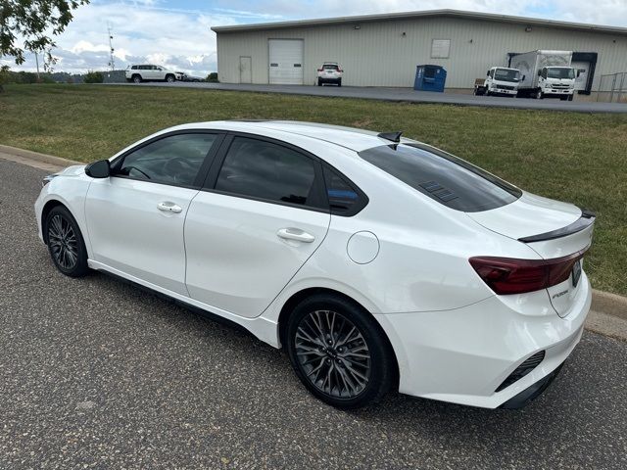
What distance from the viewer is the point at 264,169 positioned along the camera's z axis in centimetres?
320

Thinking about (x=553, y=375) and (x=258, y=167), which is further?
(x=258, y=167)

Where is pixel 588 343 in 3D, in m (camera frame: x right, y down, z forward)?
(2.07, 0.81, 3.73)

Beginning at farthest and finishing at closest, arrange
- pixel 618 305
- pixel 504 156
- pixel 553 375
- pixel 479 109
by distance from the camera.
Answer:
pixel 479 109, pixel 504 156, pixel 618 305, pixel 553 375

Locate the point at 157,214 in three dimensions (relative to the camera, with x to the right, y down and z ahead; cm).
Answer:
(-111, -14, 353)

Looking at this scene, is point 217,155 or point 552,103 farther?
point 552,103

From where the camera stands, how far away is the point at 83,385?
117 inches

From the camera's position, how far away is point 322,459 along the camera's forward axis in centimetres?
249

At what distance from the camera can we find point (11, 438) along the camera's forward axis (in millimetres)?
2521

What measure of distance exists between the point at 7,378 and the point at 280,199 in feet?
6.50

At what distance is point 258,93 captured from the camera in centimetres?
2067

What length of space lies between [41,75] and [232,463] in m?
56.8

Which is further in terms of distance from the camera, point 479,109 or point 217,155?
point 479,109

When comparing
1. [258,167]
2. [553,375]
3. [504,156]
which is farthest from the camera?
[504,156]

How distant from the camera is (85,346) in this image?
3.41 m

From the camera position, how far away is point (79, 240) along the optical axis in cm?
426

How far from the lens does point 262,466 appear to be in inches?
95.7

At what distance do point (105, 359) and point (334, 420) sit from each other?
1.57 meters

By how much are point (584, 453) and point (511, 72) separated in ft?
99.8

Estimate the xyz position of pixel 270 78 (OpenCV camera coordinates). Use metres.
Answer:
(-3.37, -12.34, 39.19)

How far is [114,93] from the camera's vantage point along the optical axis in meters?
21.5

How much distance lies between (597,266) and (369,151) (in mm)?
3081

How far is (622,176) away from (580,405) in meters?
5.93
